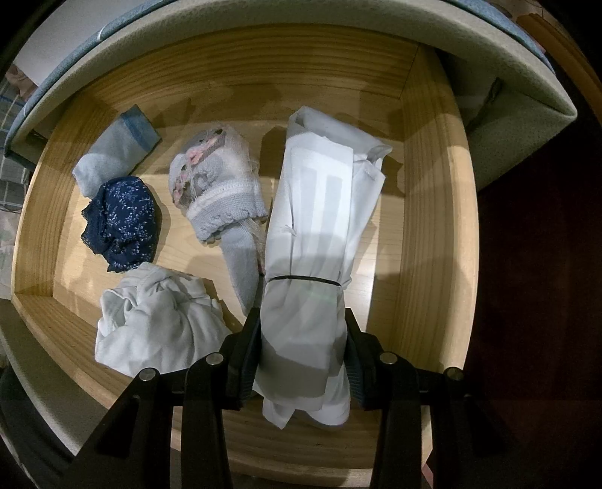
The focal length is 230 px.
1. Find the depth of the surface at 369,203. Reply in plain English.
The surface at 369,203 is at a depth of 10.7 cm.
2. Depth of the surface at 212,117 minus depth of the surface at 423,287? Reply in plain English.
Depth-wise, the surface at 212,117 exceeds the surface at 423,287 by 7.0 cm.
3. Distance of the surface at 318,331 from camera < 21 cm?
yes
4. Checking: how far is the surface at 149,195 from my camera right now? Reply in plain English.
The estimated depth of the surface at 149,195 from the camera is 15.4 cm.
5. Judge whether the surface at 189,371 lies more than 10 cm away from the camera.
no
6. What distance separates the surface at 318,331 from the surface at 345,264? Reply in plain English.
A straight line from the surface at 318,331 to the surface at 345,264 would be 3.3 cm long.
